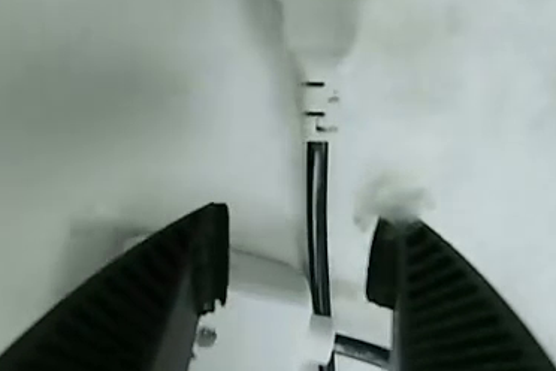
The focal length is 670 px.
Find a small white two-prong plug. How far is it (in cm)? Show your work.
Position in the image: (319, 3)
Edges: (281, 11), (356, 28)
Span in the image = √((356 - 281)² + (28 - 11)²) = 77 px
Physical span ≈ 1.9 cm
Depth = focal length × physical span / span in the image = 670 × 1.9 / 77 = 16.5 cm
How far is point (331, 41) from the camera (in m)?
0.156
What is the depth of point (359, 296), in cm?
18.0
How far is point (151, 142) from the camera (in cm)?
16.8
